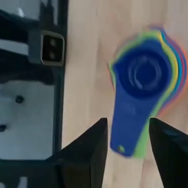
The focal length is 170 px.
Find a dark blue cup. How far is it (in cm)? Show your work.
Pixel: (138, 83)
Endpoints: (140, 157), (143, 42)
Apparent size = sqrt((143 - 140)^2 + (157 - 42)^2) = 115 px
Physical size: about 12.4 cm
Distance = focal length * physical size / apparent size = 170 * 12.4 / 115 = 18.3 cm
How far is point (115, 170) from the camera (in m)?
0.276
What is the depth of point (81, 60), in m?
0.267
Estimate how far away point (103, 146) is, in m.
0.083
